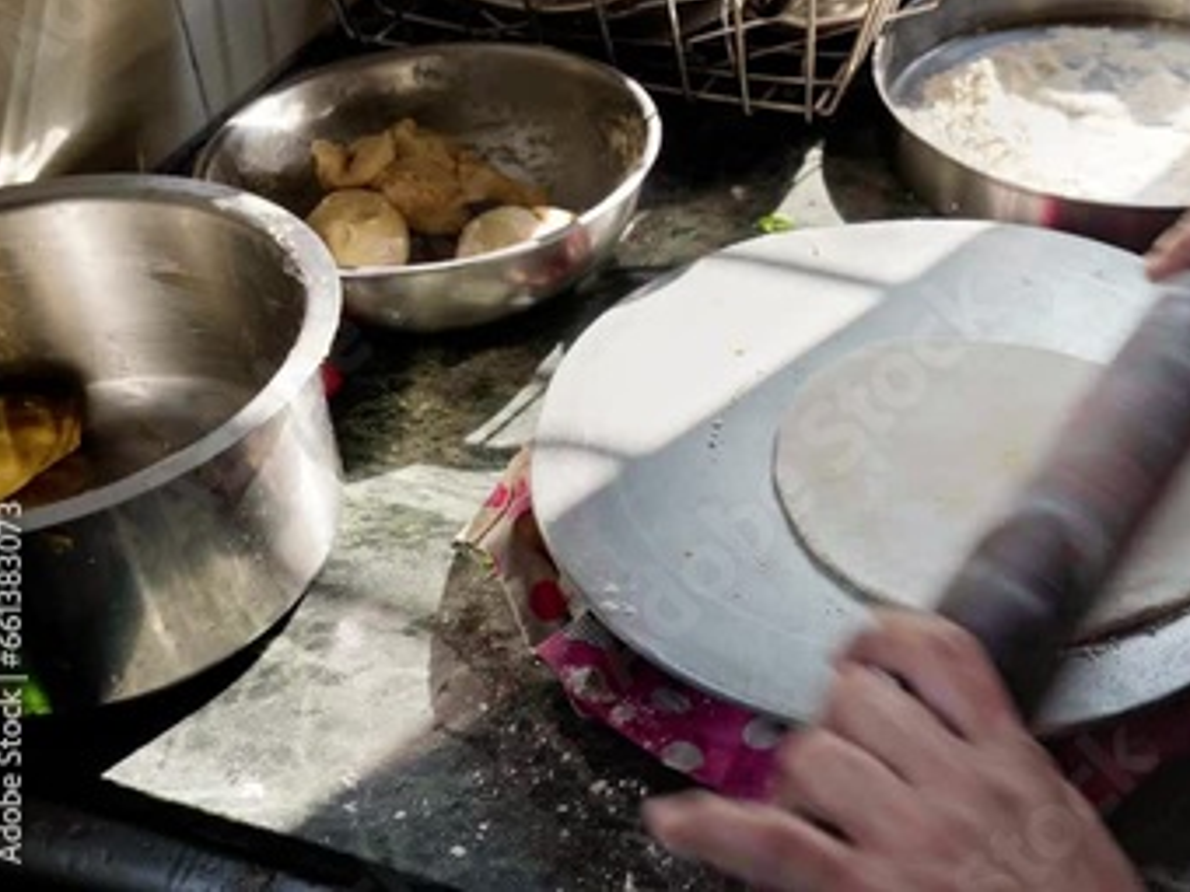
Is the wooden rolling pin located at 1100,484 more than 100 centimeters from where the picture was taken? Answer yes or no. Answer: No.
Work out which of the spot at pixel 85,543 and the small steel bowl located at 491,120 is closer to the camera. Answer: The spot at pixel 85,543.
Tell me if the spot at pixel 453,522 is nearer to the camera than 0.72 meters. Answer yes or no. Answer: No.
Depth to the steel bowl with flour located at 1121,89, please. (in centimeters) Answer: 120.2 centimeters.
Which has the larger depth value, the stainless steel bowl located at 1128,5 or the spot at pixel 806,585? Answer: The stainless steel bowl located at 1128,5.
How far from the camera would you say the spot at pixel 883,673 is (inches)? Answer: 29.1 inches.
